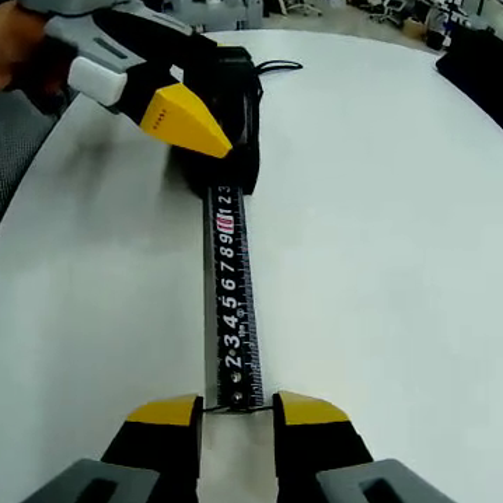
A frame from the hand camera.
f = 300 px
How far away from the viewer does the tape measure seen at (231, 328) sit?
It's 13.5 centimetres away.
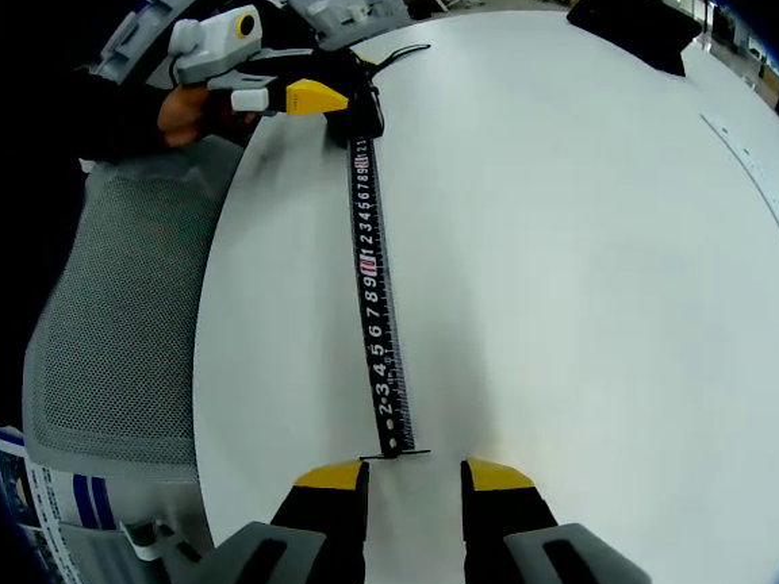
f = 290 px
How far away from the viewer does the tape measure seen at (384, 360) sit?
It's 14.6 centimetres away.
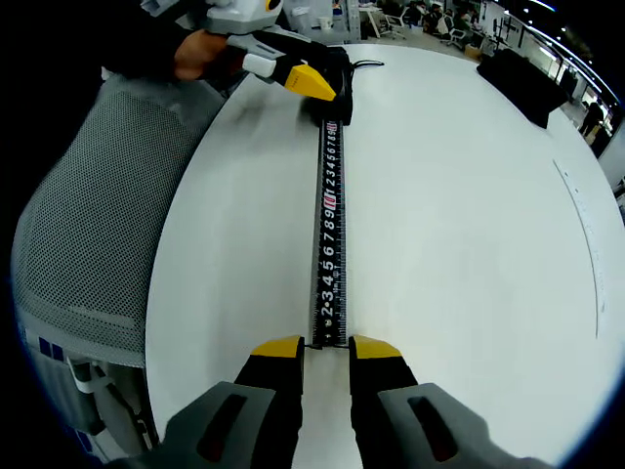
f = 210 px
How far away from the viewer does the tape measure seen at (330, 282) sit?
It's 13.5 centimetres away.
